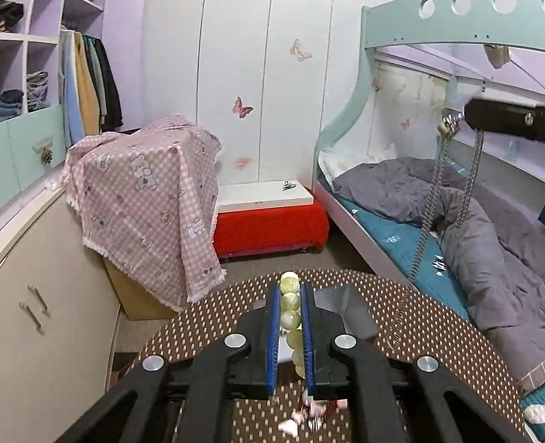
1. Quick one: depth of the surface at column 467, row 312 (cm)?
Approx. 68.6 cm.
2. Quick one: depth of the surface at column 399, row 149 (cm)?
Approx. 184.4 cm.
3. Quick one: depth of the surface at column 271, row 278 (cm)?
Approx. 47.1 cm.
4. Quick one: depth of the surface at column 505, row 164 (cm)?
Approx. 125.3 cm.
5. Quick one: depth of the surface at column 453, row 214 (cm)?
Approx. 98.9 cm.
